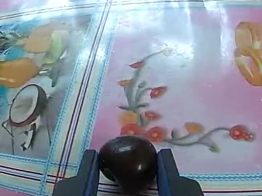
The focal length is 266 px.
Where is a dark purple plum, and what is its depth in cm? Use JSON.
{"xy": [128, 164], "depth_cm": 11.0}
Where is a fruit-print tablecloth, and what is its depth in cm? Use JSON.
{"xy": [193, 49], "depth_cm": 16.6}
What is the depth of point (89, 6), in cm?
21.6
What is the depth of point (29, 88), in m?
0.180
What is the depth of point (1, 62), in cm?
20.3
